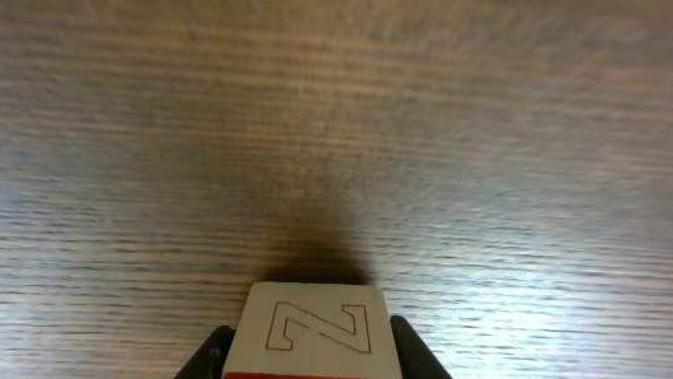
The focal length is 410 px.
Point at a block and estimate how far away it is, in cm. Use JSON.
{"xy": [313, 368], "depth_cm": 7.0}
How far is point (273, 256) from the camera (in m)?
0.097
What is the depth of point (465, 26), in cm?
8.3
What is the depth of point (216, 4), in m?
0.079
